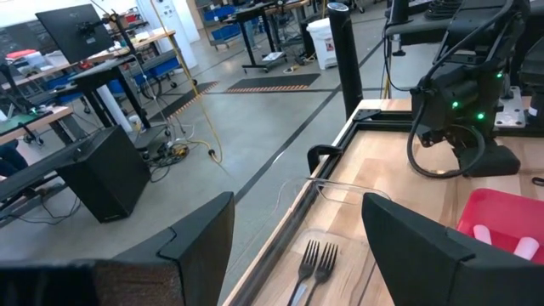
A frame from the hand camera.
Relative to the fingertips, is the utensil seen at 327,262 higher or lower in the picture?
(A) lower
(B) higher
A
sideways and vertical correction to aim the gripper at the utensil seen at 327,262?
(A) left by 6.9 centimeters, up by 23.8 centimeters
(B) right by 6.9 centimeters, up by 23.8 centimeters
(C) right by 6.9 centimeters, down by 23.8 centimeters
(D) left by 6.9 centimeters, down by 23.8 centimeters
C
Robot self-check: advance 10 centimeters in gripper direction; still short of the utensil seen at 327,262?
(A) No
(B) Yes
B
